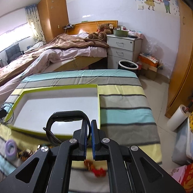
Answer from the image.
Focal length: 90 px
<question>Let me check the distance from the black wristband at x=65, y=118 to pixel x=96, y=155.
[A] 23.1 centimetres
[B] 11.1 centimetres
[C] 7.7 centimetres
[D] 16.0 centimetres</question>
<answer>[C] 7.7 centimetres</answer>
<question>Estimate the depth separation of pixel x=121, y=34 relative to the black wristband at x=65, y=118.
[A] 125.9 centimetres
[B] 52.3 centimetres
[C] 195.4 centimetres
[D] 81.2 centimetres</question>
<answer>[D] 81.2 centimetres</answer>
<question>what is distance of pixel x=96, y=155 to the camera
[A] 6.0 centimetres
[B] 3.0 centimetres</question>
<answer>[A] 6.0 centimetres</answer>
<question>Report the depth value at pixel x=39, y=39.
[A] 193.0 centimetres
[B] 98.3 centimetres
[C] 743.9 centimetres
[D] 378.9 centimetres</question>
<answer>[A] 193.0 centimetres</answer>
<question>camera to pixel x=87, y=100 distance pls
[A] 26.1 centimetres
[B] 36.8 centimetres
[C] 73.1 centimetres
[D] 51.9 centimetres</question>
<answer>[A] 26.1 centimetres</answer>
